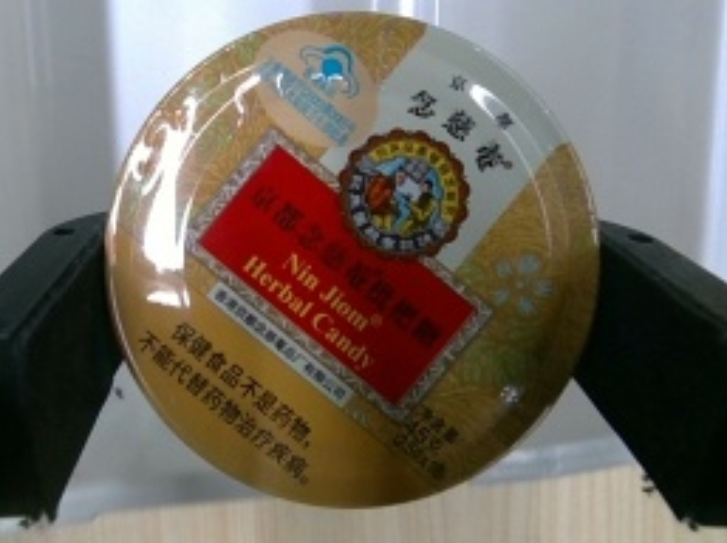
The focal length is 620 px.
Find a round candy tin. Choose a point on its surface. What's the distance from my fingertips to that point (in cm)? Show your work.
Where the fingertips would meet: pixel (327, 250), depth ≈ 11.2 cm
Round candy tin: pixel (352, 233), depth ≈ 8.1 cm
Forward = object depth − fingertip depth = 8.1 − 11.2 = -3.1 cm
Right of the fingertips ≈ 0.1 cm
Down from the fingertips ≈ -0.5 cm
Total distance = √(forward² + right² + down²) = √((-3.1)² + 0.1² + (-0.5)²) = 3.1 cm
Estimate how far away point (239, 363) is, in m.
0.082
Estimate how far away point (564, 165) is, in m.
0.081
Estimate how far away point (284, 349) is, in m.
0.082
